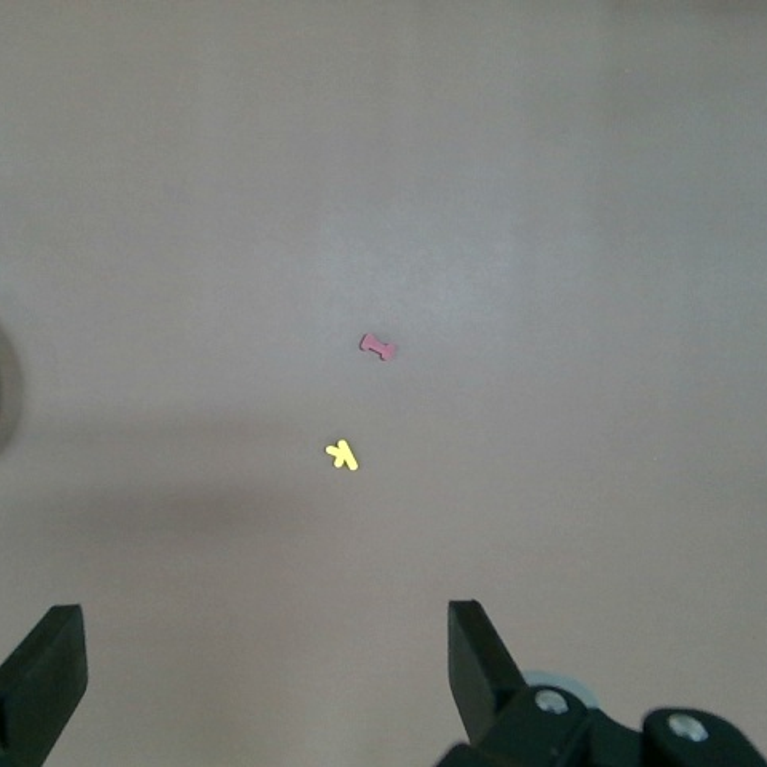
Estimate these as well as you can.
From the fingertips, the distance to the dark red letter at (379, 345) comes to 17.6 inches.
